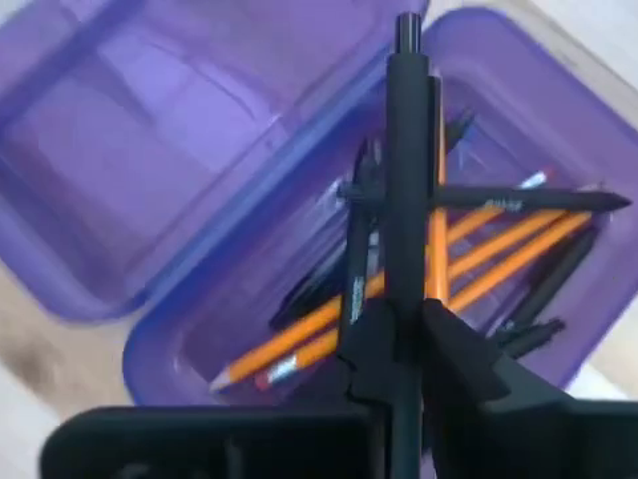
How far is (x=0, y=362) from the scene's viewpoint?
0.660 ft

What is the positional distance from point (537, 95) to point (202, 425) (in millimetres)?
207

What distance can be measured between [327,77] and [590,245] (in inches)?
5.76

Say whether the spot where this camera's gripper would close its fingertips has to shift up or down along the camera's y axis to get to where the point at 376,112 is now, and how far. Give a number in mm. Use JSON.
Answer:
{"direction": "up", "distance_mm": 75}

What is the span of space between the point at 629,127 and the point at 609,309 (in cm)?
7.8

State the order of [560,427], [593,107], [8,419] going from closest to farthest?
[560,427] → [593,107] → [8,419]

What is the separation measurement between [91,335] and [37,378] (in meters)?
0.028

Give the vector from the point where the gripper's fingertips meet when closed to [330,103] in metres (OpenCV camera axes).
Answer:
(-0.016, -0.074, 0.065)

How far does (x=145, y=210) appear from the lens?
0.663ft

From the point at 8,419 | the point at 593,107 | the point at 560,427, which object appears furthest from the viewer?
the point at 8,419

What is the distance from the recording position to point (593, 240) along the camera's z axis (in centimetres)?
19.2

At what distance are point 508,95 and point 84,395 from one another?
238 mm

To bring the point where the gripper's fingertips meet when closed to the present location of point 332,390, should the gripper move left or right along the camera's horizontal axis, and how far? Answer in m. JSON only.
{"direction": "left", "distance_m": 0.019}

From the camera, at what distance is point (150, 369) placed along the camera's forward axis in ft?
0.648

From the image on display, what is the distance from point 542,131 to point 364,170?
0.092 metres

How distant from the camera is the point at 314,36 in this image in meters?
0.208

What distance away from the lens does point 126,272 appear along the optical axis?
0.664 ft

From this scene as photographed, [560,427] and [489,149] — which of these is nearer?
[560,427]

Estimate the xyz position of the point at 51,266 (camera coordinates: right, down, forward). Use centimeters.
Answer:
(-12.0, 1.2, 20.5)

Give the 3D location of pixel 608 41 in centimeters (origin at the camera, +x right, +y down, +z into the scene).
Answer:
(15.5, -10.6, 21.6)

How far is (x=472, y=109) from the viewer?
205mm

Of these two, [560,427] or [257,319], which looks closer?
[560,427]

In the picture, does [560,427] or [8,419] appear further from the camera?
[8,419]

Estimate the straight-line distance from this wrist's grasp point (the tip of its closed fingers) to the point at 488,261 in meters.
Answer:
0.107

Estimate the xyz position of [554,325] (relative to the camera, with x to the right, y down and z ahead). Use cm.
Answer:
(10.3, 3.7, 17.8)

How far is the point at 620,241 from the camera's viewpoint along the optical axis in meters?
0.182

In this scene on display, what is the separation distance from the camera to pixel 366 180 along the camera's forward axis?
18.5 cm
